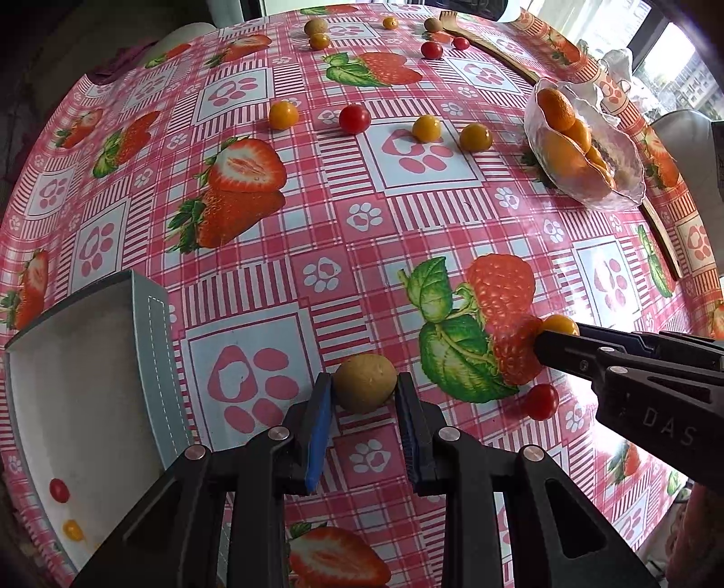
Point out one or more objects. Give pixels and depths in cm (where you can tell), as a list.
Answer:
- round tan fruit (364, 382): 10.6 cm
- bowl (625, 195)
- grey tray (154, 362): 10.4 cm

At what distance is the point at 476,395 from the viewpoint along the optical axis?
13.1cm

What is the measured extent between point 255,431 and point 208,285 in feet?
0.266

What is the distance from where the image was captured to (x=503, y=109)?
0.608ft

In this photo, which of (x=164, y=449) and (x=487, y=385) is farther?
(x=487, y=385)

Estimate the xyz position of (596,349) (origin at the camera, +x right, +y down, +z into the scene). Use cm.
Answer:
(10.1, 1.8, 9.0)

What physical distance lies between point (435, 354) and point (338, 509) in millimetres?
95

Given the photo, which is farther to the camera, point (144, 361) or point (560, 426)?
point (560, 426)

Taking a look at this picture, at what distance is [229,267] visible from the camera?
0.451 ft

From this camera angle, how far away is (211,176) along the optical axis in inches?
5.92

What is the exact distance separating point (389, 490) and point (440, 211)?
6.11 inches

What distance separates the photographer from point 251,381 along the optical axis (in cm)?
12.6

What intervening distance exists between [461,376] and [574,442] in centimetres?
10.0

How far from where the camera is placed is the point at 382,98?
175mm

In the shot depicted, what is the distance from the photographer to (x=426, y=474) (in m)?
0.065

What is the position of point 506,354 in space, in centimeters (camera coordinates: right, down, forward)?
(7.7, 2.5, 13.6)

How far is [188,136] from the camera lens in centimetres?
16.1

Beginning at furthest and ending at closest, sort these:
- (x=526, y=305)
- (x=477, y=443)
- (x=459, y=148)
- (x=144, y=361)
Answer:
1. (x=459, y=148)
2. (x=526, y=305)
3. (x=144, y=361)
4. (x=477, y=443)
